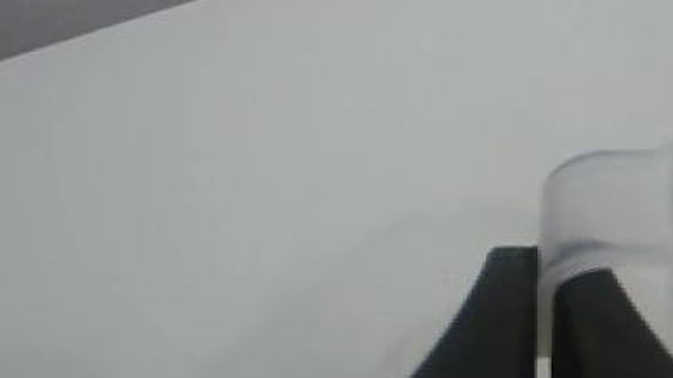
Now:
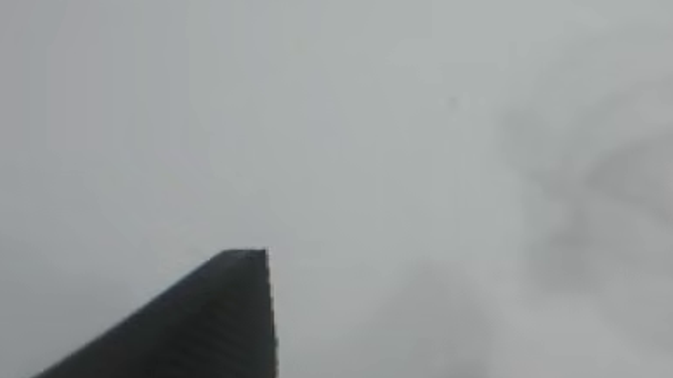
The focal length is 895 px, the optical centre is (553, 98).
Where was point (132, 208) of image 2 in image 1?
out of view
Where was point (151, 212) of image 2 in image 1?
out of view
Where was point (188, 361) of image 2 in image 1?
on the gripper
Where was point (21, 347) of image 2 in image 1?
out of view
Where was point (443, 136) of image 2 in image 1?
out of view
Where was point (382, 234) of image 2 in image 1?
out of view
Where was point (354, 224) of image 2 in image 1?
out of view
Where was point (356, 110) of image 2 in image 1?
out of view
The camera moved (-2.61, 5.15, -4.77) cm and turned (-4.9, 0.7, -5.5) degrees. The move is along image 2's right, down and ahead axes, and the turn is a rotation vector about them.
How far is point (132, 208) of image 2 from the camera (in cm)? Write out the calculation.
In image 1: out of view, so can't triangulate
Estimated depth ≈ 27.7 cm
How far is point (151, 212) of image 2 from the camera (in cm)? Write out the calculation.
In image 1: out of view, so can't triangulate
Estimated depth ≈ 27.4 cm
